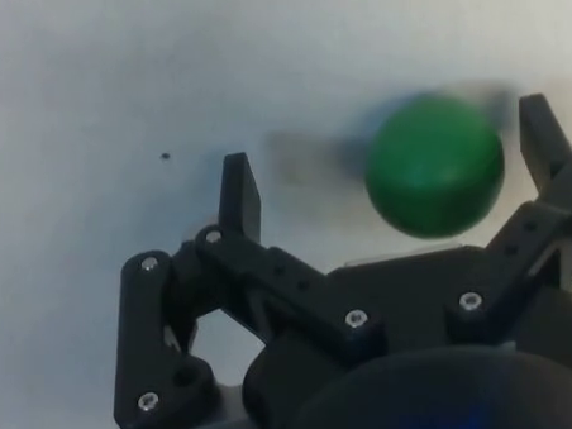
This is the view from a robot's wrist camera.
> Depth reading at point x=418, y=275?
Approximately 15.1cm.
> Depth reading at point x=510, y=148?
Approximately 25.9cm.
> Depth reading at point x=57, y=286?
Approximately 30.7cm.
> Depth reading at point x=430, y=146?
Approximately 21.3cm.
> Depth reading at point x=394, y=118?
Approximately 22.8cm.
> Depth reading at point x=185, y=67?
Approximately 24.5cm.
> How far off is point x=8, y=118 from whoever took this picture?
It's 26.0cm away.
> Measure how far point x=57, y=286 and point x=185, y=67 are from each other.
It comes to 11.4cm.
